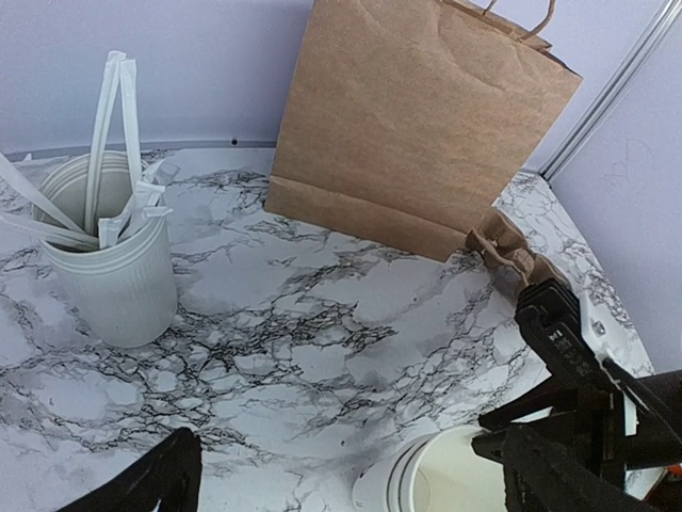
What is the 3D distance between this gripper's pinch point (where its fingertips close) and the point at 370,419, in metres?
0.267

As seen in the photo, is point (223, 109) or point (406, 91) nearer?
point (406, 91)

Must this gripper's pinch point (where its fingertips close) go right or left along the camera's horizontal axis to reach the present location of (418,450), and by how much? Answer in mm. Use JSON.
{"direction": "right", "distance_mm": 43}

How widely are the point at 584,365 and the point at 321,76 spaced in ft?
0.996

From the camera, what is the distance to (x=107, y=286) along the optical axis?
0.218 m

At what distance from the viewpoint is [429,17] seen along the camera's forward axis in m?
0.238

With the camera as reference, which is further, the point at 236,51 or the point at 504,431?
the point at 236,51

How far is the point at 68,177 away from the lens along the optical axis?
22.8cm

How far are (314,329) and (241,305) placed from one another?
82mm

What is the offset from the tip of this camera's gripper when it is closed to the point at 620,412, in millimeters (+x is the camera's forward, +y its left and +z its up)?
(51, -146, -27)

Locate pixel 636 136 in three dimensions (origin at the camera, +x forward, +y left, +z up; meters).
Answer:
(0.588, -0.644, 0.282)

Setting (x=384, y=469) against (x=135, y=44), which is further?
(x=135, y=44)

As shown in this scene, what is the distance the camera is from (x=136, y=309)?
261 millimetres

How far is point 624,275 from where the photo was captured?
2.121 ft

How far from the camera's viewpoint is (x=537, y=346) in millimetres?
147

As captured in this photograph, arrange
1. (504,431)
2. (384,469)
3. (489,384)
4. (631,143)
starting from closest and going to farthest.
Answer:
(504,431), (384,469), (489,384), (631,143)

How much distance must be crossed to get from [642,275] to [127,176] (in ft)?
2.963

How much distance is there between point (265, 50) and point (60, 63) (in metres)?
0.295

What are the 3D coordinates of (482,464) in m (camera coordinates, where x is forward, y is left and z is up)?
(0.228, -0.101, -0.151)

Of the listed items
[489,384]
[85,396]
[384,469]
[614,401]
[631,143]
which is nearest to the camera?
[614,401]

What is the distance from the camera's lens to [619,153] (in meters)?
0.637

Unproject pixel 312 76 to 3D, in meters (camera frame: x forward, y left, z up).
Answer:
(0.300, 0.032, 0.171)

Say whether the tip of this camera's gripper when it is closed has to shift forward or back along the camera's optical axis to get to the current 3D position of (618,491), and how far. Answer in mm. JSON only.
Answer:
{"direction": "back", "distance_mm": 43}

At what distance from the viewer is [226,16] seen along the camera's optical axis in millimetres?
371

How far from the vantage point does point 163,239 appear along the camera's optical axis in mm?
253

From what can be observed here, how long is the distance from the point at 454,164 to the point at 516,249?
0.730ft

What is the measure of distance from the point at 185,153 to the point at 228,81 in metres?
0.121
